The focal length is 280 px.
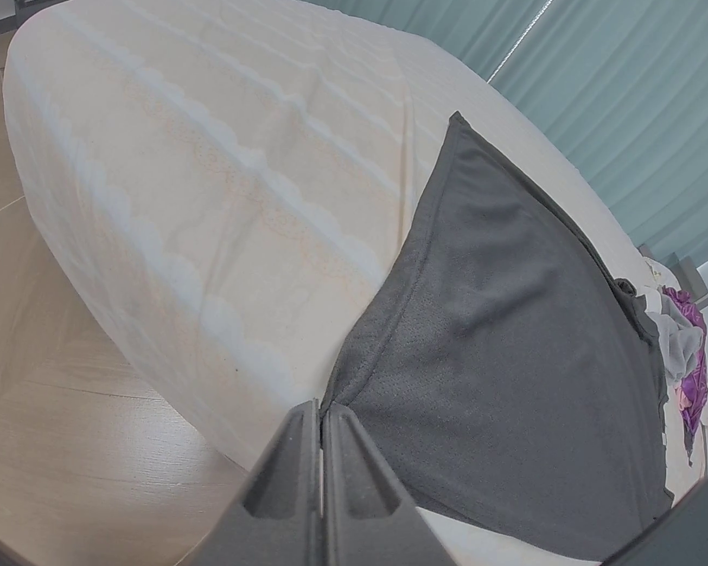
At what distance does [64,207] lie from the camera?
0.447 feet

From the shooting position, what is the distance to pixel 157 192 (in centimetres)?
11.6

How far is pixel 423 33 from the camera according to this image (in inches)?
47.86

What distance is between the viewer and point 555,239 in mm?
297

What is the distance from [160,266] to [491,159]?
37.6 cm

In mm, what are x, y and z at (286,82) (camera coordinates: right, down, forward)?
(-56, -175, 205)

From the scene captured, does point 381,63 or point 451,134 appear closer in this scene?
point 451,134

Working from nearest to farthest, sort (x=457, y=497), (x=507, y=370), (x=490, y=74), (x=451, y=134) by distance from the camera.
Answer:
(x=457, y=497) → (x=507, y=370) → (x=451, y=134) → (x=490, y=74)

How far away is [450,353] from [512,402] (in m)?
0.056

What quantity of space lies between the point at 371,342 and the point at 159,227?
0.370 ft

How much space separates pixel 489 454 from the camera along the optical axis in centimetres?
13.0

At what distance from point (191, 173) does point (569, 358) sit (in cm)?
29.9

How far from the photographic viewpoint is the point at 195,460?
0.376 meters

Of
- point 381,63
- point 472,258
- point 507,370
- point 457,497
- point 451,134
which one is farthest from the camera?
point 381,63

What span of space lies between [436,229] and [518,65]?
1614 millimetres

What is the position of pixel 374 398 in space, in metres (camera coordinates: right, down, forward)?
(0.009, 0.049, 0.116)

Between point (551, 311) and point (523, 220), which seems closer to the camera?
point (551, 311)

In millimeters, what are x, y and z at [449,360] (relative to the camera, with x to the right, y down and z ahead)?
(50, 41, 143)

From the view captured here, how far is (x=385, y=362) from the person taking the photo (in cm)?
12.5

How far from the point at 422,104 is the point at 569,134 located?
144.5 centimetres

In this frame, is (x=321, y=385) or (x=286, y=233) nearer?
(x=321, y=385)

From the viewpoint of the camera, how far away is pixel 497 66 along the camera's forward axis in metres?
1.152

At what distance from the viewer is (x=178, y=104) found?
140 millimetres
